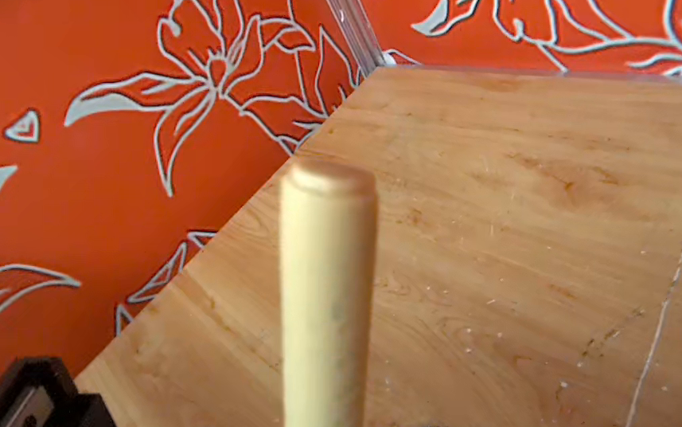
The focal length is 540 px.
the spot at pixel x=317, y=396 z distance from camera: 81 mm
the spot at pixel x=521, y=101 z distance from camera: 649 mm
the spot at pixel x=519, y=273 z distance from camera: 482 mm
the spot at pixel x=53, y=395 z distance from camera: 171 mm
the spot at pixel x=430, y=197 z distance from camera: 609 mm
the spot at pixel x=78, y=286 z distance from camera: 713 mm
